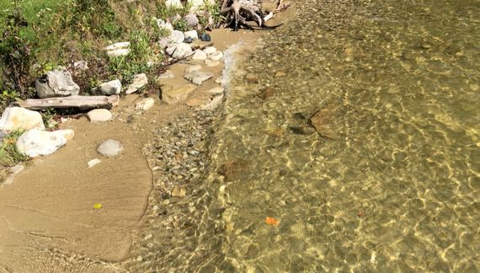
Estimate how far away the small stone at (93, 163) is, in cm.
821.5
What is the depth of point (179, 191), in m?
7.418
